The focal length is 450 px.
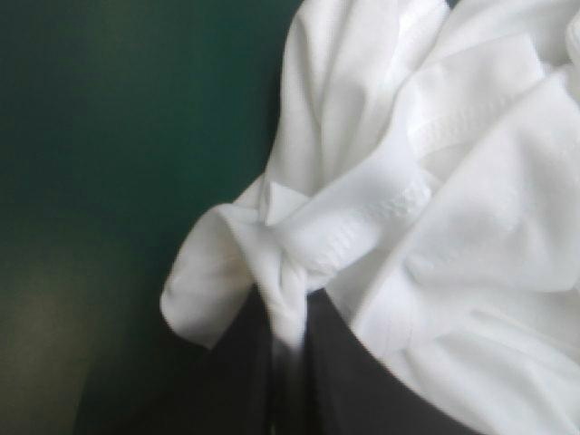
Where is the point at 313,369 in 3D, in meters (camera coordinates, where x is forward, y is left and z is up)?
(0.080, -0.005, -0.031)

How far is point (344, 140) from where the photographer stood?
123 mm

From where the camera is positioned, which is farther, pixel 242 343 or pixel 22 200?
pixel 22 200

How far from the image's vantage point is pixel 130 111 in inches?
5.72

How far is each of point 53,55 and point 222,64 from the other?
0.177ft

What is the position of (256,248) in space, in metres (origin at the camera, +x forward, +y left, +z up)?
(0.111, 0.007, -0.013)

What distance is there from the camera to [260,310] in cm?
9.8

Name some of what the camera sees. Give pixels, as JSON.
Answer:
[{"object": "T-shirt", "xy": [435, 181]}]

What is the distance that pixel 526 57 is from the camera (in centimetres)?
13.4

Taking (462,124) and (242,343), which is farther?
(462,124)

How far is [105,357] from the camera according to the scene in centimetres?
12.9

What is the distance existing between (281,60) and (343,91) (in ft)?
0.124

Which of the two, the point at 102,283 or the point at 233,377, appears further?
the point at 102,283

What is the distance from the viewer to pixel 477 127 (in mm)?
131

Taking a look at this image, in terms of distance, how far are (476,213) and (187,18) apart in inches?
4.41

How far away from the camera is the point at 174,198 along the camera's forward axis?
0.461 ft

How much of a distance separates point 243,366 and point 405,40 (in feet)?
0.360

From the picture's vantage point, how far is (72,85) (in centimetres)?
14.5
